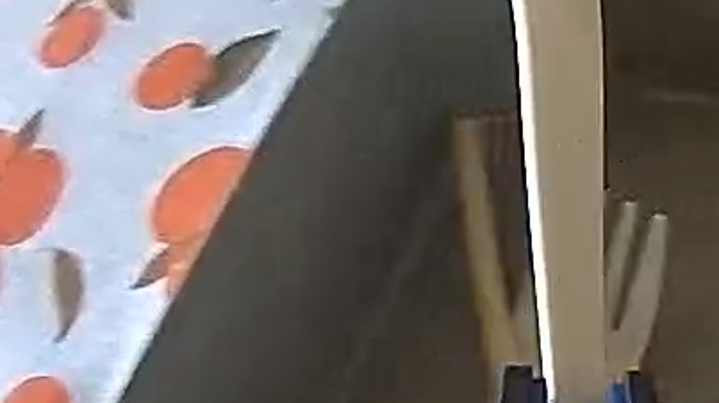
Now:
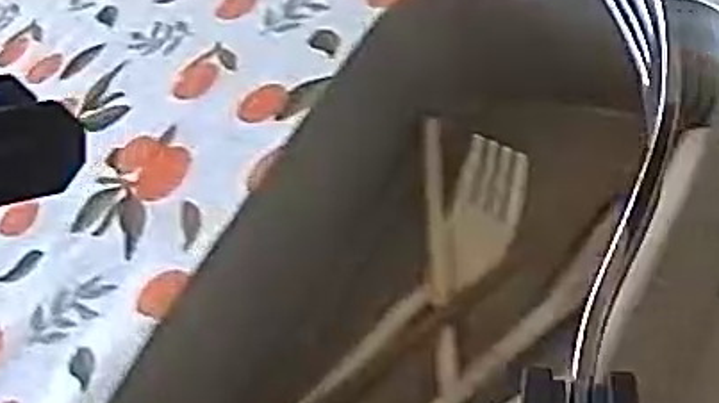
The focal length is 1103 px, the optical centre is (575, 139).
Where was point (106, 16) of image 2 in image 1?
out of view
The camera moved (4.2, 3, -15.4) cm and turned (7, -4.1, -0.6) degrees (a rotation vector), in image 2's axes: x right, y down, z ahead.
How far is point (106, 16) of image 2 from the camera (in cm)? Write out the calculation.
Match in image 1: out of view, so can't triangulate
Estimated depth ≈ 50.4 cm
